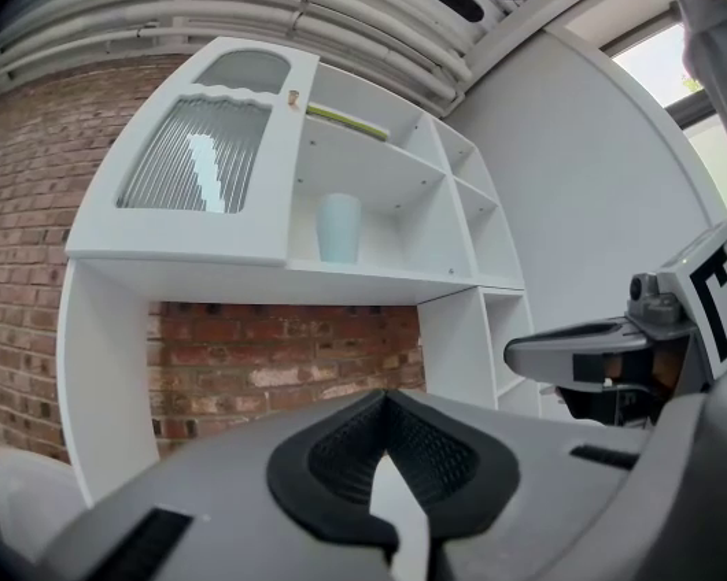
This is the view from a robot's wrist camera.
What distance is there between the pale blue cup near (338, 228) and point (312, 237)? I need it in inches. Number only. 10.0
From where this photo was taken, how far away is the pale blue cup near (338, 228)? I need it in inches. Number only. 12.3
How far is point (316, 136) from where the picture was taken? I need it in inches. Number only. 14.9
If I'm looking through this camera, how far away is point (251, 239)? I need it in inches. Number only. 9.1
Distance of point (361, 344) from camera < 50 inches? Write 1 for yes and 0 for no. 1
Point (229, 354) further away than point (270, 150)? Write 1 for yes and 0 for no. 1
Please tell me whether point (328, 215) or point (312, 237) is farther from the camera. point (312, 237)
